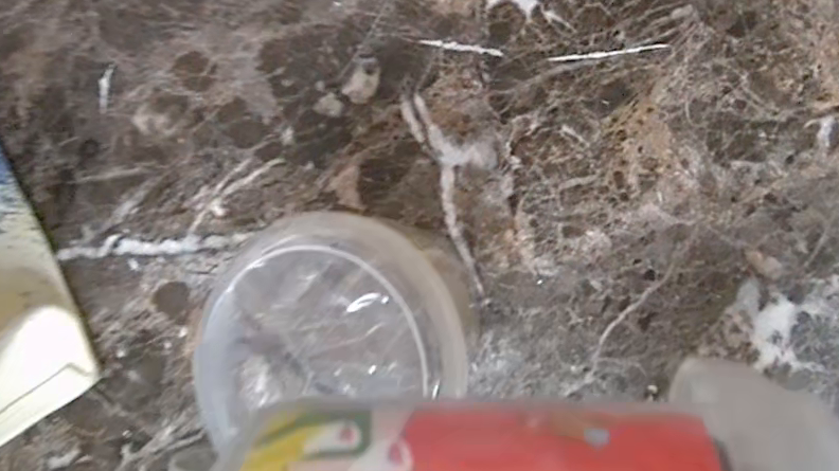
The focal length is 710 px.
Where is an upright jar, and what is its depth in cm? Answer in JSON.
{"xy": [328, 328], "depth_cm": 19.7}
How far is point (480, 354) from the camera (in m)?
0.251
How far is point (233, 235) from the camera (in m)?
0.273
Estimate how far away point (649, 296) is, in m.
0.238
